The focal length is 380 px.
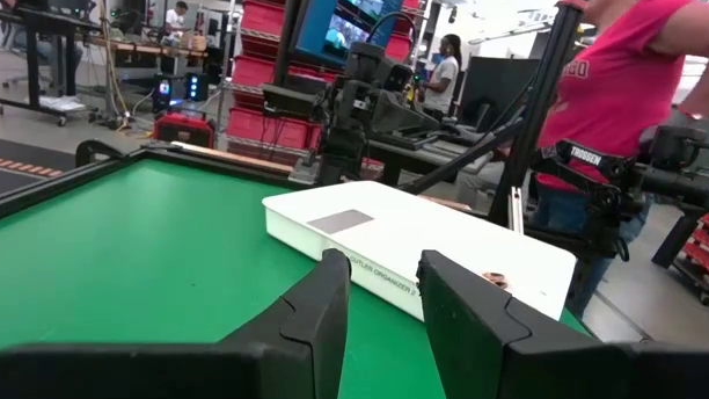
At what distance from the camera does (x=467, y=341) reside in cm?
7.9

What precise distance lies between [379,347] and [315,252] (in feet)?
0.550

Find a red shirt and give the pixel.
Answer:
(614, 84)

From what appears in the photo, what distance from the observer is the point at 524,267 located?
1.779 feet

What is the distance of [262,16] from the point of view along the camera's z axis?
2.761 meters

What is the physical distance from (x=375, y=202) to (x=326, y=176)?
118mm

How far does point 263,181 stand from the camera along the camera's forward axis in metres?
0.736

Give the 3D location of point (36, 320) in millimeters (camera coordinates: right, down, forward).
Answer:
(-253, 96, 295)

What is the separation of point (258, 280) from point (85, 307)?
15.5 cm

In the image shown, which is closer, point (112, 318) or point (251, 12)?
point (112, 318)

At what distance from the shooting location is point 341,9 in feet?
5.097

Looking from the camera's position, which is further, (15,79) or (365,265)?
(15,79)

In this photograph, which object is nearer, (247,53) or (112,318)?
(112,318)

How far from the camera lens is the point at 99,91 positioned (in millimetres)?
3946

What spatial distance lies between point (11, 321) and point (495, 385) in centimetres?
37.5

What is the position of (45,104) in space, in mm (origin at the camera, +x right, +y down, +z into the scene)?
(-2790, -853, 3360)

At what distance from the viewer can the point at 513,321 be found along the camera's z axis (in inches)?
2.52

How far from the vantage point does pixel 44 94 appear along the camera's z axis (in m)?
3.634
